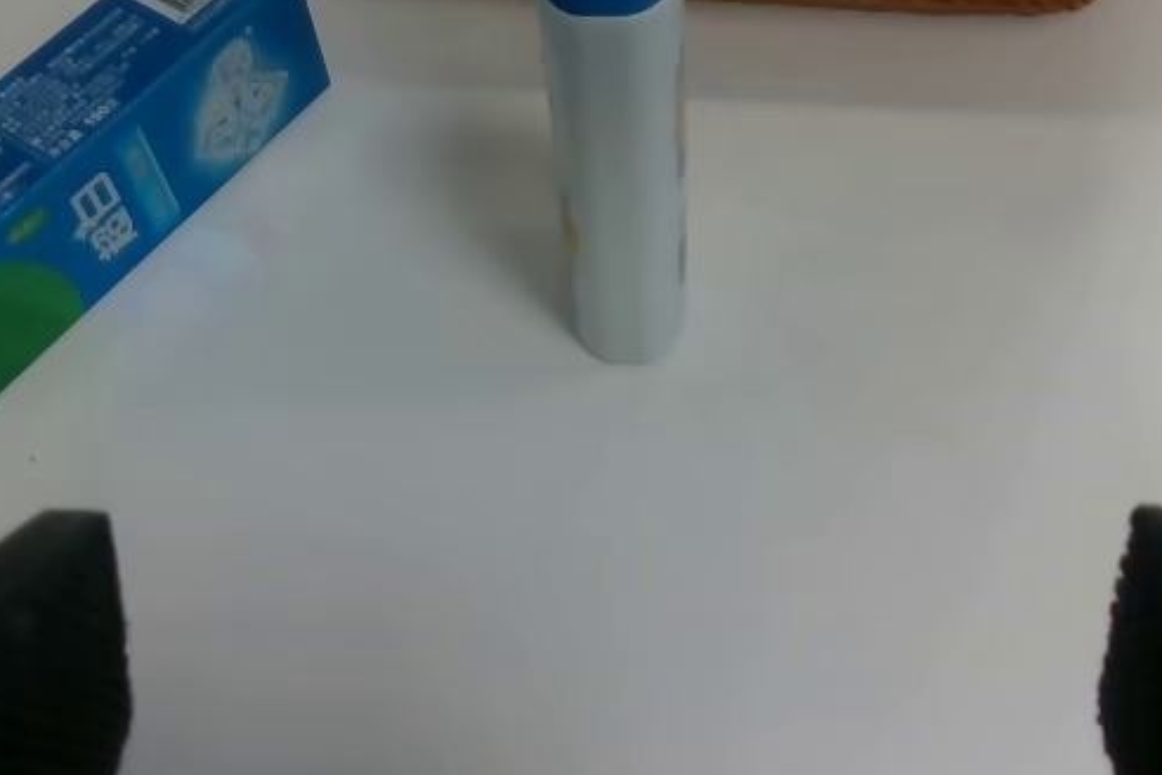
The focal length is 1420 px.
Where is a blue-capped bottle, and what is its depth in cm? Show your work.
Location: (615, 112)
Opposite edges: (550, 99), (684, 94)
Size in the image = sqrt((684 - 550)^2 + (99 - 94)^2) = 134 px
True size: about 3.2 cm
Distance = focal length * true size / size in the image = 1420 * 3.2 / 134 = 33.9 cm
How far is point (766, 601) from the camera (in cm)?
36.3
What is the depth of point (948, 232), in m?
0.436
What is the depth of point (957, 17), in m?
0.497
